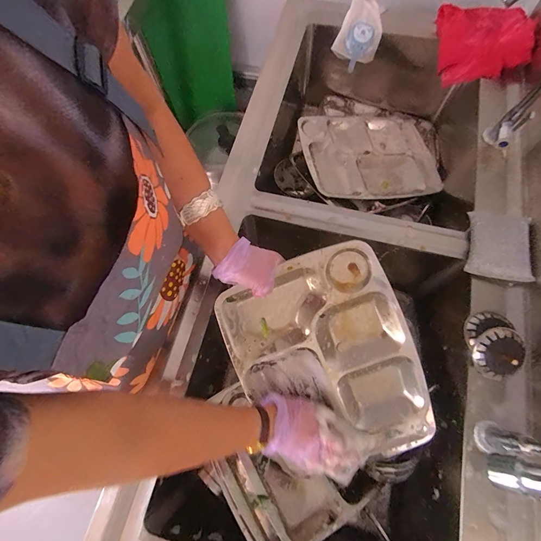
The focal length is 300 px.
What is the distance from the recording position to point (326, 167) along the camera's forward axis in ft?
2.34

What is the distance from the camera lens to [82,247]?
0.668 ft

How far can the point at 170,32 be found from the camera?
0.94m

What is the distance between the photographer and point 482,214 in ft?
1.78

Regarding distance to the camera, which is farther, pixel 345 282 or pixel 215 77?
pixel 215 77

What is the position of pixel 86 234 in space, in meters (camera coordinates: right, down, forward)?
(-0.124, -0.024, 0.205)

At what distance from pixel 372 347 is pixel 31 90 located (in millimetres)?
444

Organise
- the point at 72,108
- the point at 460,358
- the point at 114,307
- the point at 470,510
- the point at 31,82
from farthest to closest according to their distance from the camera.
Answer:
1. the point at 460,358
2. the point at 470,510
3. the point at 114,307
4. the point at 72,108
5. the point at 31,82

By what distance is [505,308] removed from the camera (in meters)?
0.49

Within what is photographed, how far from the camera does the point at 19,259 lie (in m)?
0.17

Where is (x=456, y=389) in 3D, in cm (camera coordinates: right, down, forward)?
(31.9, 20.4, 51.9)

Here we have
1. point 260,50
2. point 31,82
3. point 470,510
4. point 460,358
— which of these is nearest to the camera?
point 31,82

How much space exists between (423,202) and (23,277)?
0.81 m

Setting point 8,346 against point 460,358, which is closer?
point 8,346

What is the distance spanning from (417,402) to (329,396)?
12.8 centimetres

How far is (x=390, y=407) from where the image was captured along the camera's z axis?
0.46 meters

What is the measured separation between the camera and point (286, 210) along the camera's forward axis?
1.841 feet

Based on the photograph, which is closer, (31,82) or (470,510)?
(31,82)

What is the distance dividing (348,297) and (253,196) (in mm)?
275

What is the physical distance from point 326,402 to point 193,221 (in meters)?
0.33

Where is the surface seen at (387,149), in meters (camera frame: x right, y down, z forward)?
(0.293, -0.304, 0.762)

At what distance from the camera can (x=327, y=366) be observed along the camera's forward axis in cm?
44.3

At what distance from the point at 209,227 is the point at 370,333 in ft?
0.91
